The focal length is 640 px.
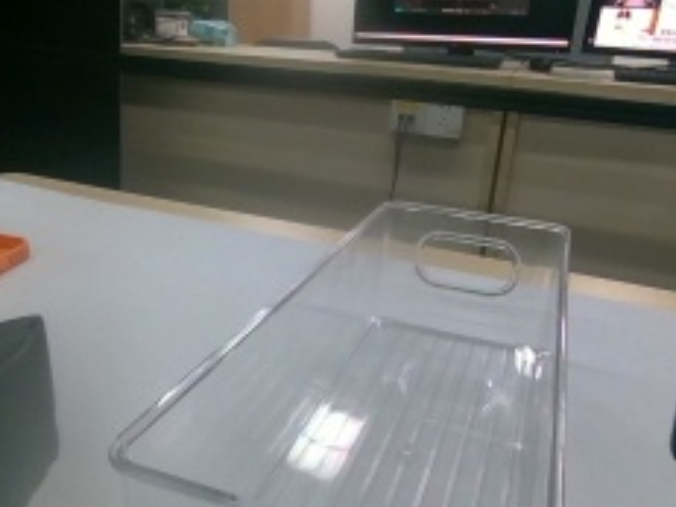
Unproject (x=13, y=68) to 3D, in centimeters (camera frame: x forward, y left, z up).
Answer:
(145.4, 75.1, 42.5)

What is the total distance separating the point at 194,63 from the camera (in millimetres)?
1589

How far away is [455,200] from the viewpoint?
62.78 inches

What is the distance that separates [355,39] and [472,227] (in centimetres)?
170.0

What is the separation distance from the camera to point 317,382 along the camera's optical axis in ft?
0.962

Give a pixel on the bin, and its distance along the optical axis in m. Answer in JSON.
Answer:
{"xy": [390, 394], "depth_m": 0.307}

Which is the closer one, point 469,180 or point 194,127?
point 469,180

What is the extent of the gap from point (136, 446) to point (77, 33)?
1.442 meters

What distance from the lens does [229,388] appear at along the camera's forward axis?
0.633ft

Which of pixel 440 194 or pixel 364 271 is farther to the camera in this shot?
pixel 440 194

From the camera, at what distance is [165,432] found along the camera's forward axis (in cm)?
15.8

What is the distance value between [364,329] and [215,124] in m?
1.452

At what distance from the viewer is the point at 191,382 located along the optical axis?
0.168 m

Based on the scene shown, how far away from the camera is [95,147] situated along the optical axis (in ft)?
4.801

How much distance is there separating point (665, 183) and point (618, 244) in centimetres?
16.6

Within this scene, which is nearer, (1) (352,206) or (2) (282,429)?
(2) (282,429)

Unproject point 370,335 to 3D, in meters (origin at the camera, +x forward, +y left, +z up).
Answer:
(0.364, -0.018, -0.047)

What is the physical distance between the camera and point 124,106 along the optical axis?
5.879 ft
